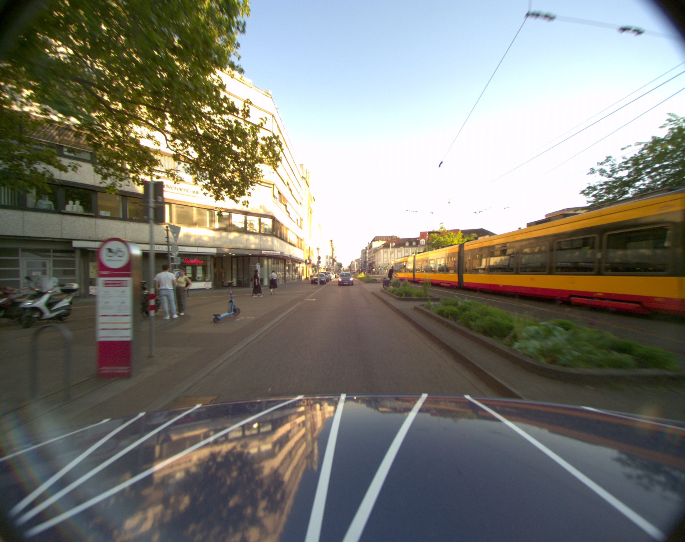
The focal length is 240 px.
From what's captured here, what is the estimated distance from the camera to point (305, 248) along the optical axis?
40939mm

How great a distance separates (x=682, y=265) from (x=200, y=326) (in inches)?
522

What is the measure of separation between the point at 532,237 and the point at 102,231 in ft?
77.3

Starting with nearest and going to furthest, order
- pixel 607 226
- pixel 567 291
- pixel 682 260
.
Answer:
pixel 682 260 < pixel 607 226 < pixel 567 291

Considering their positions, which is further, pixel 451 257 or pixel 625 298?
pixel 451 257

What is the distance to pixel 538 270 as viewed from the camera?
1269 cm

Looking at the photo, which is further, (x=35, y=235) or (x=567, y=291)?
(x=35, y=235)

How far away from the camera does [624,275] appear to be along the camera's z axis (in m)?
6.80

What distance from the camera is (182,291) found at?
8.62 metres

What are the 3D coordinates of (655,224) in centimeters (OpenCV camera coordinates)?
(803, -127, 621)

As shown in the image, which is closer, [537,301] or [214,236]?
[537,301]

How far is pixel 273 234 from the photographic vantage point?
23122 millimetres

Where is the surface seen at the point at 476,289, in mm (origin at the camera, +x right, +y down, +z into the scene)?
(8028, 933, 14599)

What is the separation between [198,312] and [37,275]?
1224 cm

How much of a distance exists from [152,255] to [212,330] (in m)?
14.5

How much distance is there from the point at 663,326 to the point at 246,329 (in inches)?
444

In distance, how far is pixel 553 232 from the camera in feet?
30.1

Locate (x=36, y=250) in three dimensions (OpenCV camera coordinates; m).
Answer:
(-17.46, -1.33, 13.67)

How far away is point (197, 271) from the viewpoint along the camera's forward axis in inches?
827

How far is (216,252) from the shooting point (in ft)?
62.4

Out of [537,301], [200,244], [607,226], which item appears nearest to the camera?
[607,226]

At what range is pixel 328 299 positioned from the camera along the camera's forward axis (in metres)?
14.6

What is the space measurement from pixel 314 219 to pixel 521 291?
155 feet
